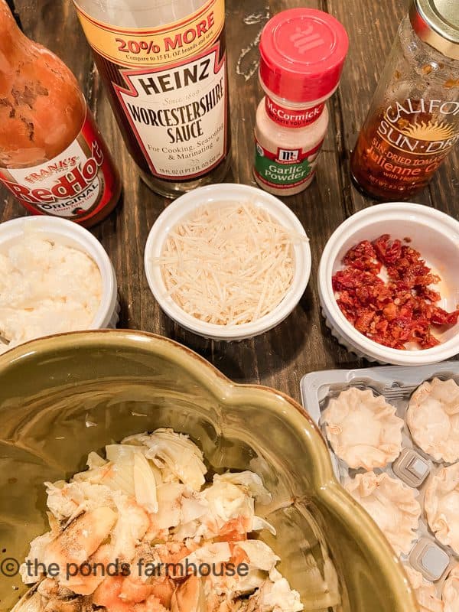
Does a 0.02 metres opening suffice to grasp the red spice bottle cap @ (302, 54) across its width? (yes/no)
no
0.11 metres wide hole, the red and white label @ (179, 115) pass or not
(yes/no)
yes
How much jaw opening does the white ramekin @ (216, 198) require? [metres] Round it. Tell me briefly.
Somewhere near 0.09 metres.
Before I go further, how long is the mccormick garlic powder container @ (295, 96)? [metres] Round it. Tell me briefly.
That's around 0.10 metres.
